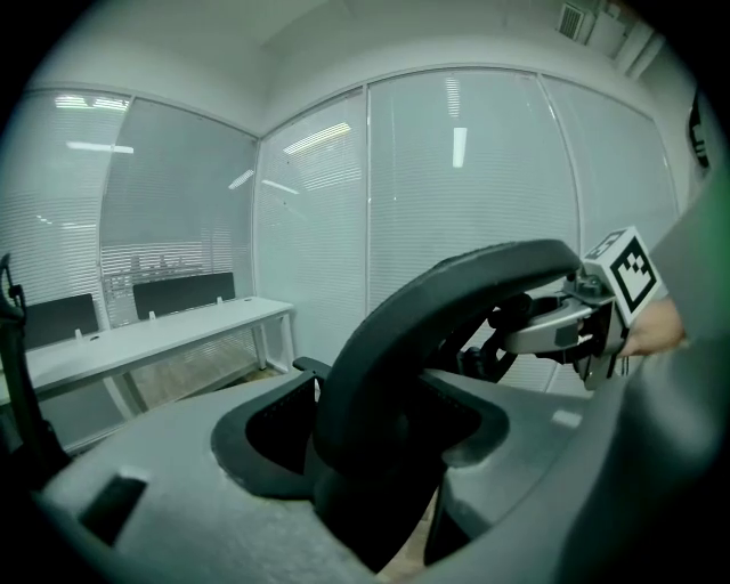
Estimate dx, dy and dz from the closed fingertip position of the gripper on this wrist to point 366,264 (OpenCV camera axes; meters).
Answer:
(-0.005, -0.199, 0.915)

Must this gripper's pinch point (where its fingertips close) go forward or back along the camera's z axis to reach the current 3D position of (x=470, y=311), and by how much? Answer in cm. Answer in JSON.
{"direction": "back", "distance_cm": 4.8}

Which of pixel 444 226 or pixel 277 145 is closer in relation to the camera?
pixel 444 226

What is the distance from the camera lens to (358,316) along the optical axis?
3.600ft

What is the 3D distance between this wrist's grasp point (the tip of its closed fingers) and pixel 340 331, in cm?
110.7

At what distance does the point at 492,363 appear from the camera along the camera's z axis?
0.198m

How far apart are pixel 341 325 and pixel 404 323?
1137 millimetres

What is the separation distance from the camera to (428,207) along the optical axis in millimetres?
836

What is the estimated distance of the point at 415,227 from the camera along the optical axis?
0.880 m

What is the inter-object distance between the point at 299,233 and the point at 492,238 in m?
1.226

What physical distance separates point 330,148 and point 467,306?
1.395 meters

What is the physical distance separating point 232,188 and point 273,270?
33.92 inches

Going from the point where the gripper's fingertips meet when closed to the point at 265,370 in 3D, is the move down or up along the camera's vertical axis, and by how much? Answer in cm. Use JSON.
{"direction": "down", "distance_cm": 78.8}

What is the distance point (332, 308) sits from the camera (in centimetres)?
116.9

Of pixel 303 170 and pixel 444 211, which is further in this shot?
pixel 303 170

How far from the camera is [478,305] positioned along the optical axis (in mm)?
61

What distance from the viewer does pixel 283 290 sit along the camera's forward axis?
1344mm

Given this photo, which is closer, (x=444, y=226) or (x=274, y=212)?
(x=444, y=226)

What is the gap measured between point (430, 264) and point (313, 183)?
0.977m

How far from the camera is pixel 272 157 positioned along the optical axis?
122.8 cm

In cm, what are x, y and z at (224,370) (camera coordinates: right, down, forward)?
(-132.6, 76.6, 124.7)

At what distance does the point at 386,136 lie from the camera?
84.9 cm

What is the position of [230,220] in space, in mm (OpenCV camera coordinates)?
(-1193, -597, 1232)

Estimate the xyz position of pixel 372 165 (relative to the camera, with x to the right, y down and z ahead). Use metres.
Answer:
(0.037, -0.744, 0.916)

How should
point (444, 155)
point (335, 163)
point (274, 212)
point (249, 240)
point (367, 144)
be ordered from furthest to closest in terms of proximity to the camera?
point (249, 240), point (274, 212), point (335, 163), point (367, 144), point (444, 155)

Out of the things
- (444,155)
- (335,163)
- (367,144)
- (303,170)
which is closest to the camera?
(444,155)

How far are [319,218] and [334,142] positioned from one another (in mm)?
570
